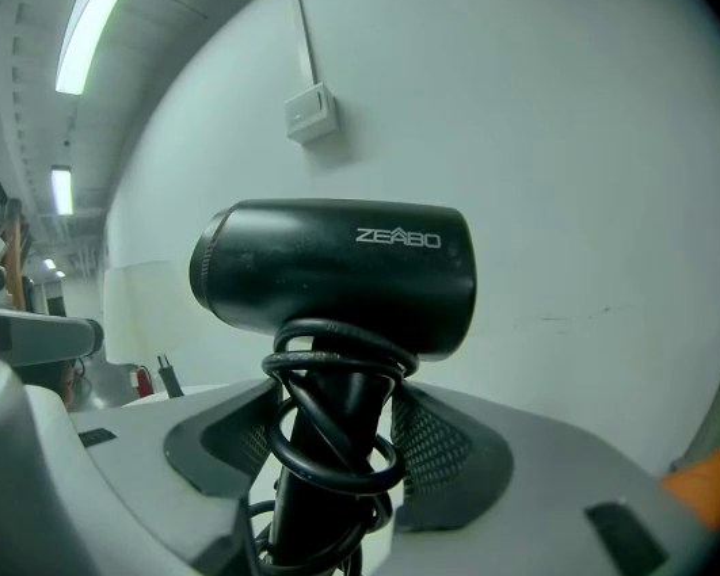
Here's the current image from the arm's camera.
[request] Please give distance of the spot at (286, 90) from the spot at (206, 237). Answer in m. Answer in JSON.
[reply] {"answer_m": 0.474}
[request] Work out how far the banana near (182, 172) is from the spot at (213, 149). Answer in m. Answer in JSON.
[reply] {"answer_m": null}
[request] Where in the image do you see the hair dryer, and how far from the camera (in m)? Answer in JSON.
[reply] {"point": [338, 279], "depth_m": 0.080}
